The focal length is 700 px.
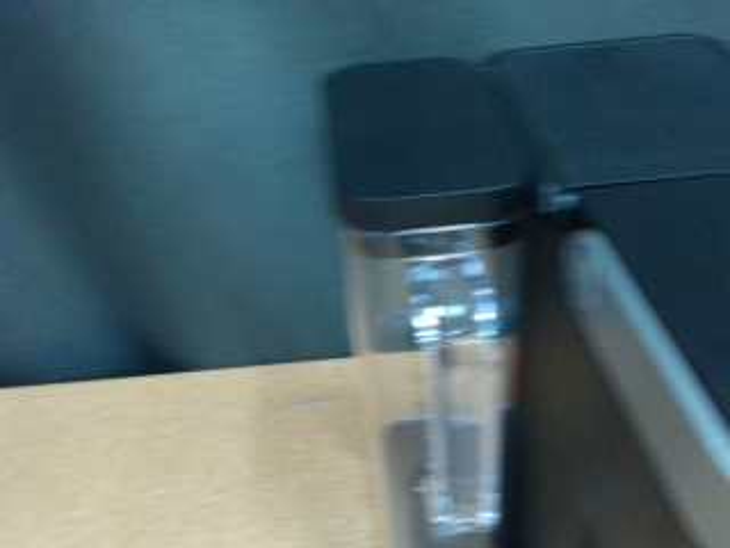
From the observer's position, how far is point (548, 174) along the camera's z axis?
10.15 inches

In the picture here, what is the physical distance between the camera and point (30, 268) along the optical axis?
1.801 feet

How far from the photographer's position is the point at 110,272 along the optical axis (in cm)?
55.0

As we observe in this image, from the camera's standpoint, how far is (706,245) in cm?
22.0

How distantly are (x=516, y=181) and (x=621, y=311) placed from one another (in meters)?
0.068

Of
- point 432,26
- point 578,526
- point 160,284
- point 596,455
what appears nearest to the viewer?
point 596,455

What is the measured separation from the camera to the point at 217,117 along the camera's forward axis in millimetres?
466

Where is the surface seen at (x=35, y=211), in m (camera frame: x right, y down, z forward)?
(-0.248, -0.045, 0.513)

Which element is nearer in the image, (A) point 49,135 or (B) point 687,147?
(B) point 687,147

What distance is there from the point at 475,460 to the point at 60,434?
15.96 inches

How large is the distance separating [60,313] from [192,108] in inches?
9.15

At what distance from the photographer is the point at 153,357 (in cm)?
61.1

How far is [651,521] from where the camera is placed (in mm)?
212

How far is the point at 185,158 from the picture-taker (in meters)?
0.484

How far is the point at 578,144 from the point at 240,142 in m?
0.271

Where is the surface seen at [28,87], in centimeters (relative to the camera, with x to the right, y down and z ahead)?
(-22.2, -11.8, 44.9)

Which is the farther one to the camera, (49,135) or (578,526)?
(49,135)

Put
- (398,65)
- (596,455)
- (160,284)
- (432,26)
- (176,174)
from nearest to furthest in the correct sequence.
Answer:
(596,455) → (398,65) → (432,26) → (176,174) → (160,284)

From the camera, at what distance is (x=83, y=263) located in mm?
545

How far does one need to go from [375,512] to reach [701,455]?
352 millimetres

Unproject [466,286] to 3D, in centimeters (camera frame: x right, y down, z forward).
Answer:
(3.4, 0.5, 25.9)

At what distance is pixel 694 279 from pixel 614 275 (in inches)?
0.87

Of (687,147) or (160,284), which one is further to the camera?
(160,284)
